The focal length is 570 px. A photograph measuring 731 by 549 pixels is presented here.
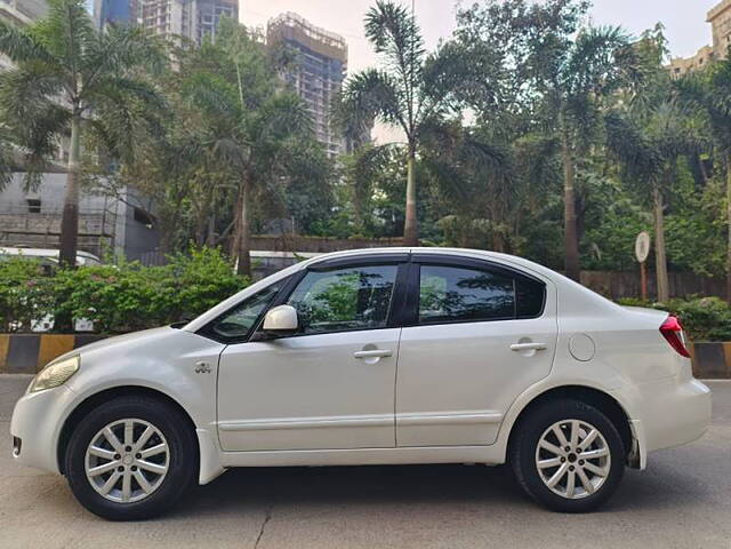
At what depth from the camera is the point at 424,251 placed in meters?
3.76

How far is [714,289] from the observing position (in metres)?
26.4

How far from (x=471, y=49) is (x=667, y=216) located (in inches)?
628

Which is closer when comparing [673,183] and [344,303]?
[344,303]

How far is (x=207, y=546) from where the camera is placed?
2.95m

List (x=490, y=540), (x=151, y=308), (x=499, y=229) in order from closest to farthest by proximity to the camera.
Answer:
(x=490, y=540) → (x=151, y=308) → (x=499, y=229)

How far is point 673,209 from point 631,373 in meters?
26.8

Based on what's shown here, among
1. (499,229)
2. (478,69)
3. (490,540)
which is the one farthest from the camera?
(499,229)

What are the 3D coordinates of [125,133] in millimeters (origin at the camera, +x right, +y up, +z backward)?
(-5558, 3261, -13250)

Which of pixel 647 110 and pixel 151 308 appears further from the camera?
pixel 647 110

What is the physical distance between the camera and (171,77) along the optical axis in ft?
88.3

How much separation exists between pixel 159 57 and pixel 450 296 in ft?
41.1

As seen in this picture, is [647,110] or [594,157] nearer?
[647,110]

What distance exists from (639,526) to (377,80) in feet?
41.3

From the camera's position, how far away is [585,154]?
1572 cm

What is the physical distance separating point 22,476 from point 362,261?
284 cm

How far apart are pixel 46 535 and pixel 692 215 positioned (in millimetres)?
28036

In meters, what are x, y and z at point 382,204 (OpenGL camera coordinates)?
(0.89, 3.77, -30.75)

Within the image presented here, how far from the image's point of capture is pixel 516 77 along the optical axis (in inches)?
691

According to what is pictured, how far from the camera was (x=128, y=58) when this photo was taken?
43.3 feet

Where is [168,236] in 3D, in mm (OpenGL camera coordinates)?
(-10656, 2069, -31000)

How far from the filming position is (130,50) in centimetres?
1314

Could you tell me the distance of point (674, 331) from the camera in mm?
3578
